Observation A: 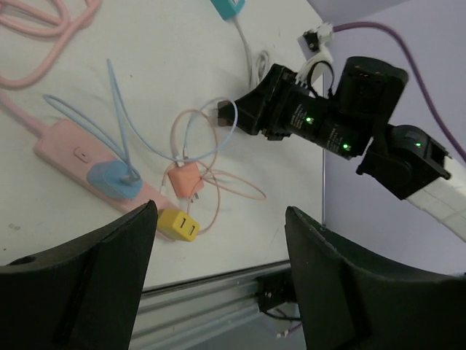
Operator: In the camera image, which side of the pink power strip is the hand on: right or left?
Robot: right
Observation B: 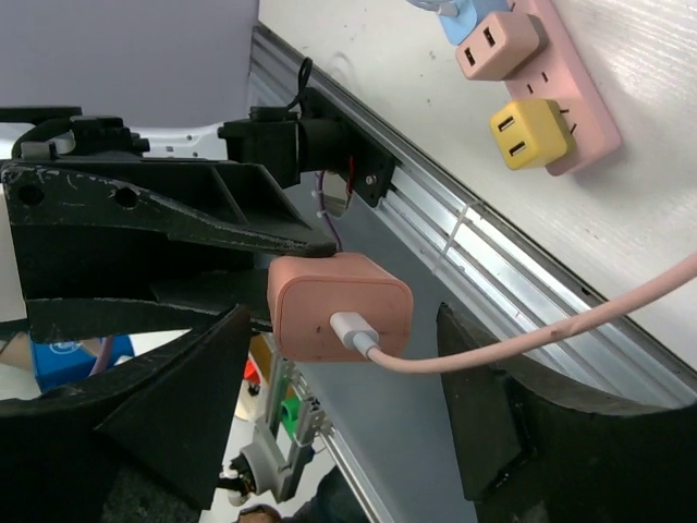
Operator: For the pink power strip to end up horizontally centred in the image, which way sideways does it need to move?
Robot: left
